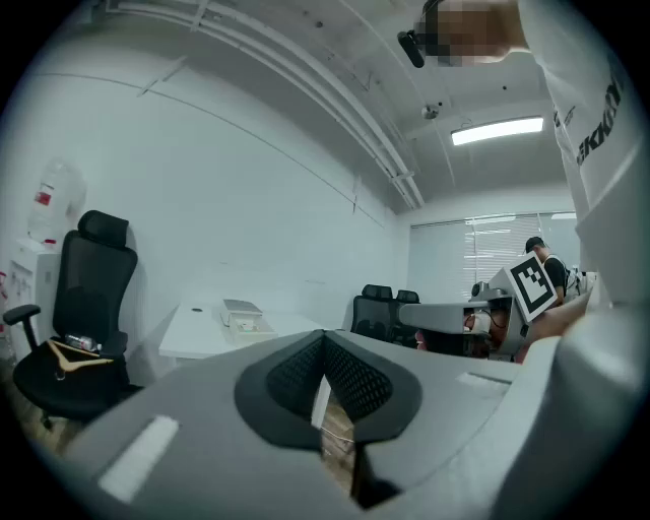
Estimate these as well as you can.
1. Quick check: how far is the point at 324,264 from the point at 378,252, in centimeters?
117.2 cm
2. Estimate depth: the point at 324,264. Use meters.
1.561 m
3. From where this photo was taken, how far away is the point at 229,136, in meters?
0.904 m
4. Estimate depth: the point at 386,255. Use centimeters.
256.3 cm
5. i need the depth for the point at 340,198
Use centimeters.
177.9 cm
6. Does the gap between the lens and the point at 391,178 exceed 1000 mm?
yes
